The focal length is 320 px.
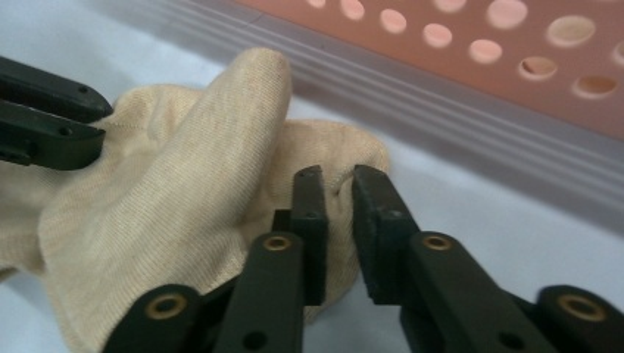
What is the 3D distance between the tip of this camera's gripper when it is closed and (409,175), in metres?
0.027

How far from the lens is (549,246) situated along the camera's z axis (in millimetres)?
99

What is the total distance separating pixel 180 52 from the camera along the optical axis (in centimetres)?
14.5

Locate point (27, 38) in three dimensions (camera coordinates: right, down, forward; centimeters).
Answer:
(-14.5, -7.0, 16.3)

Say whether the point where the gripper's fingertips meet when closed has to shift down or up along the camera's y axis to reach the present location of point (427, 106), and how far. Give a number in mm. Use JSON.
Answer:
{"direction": "up", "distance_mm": 32}

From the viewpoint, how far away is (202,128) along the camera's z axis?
0.275 ft

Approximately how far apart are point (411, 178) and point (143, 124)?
9.7cm

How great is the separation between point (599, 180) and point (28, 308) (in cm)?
20.7

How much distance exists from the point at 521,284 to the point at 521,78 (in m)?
0.064

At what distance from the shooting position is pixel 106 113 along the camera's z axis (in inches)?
4.26

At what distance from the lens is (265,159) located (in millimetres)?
85

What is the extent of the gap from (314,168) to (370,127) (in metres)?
0.036

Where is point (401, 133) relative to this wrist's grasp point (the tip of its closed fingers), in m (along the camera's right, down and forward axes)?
(0.024, -0.022, 0.005)

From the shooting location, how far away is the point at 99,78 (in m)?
0.148

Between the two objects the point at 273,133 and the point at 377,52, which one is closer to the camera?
the point at 273,133

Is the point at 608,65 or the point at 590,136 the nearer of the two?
the point at 608,65

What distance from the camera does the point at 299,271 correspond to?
6.0cm

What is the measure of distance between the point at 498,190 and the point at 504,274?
0.089 feet

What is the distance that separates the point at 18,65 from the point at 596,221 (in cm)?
19.8

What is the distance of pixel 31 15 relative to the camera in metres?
0.168

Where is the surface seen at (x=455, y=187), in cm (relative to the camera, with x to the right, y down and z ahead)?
(4.9, 0.4, 10.9)

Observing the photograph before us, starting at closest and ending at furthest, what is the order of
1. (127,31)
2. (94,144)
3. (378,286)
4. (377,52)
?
(378,286)
(94,144)
(377,52)
(127,31)

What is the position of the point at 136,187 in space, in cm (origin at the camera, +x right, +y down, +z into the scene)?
(-4.6, 0.3, 8.3)

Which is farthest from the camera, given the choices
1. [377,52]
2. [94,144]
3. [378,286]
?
[377,52]

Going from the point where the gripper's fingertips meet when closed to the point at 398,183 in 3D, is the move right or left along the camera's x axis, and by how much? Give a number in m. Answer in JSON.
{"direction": "right", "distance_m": 0.022}

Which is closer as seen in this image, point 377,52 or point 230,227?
point 230,227

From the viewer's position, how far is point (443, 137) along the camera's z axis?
4.51 inches
